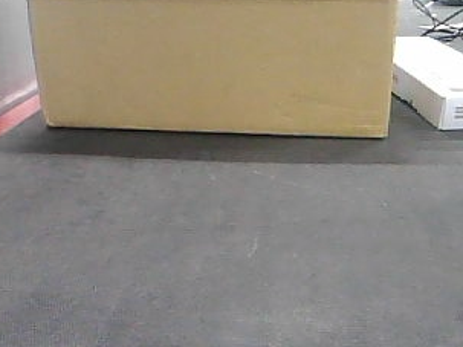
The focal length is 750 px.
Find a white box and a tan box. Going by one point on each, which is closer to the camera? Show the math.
White box: at (454, 90), depth ≈ 105.0 cm
Tan box: at (207, 31), depth ≈ 93.8 cm
Depths: 93.8 < 105.0
Closer to the camera: tan box
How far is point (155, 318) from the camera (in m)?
0.520
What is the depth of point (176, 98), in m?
0.976
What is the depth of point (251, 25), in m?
0.931
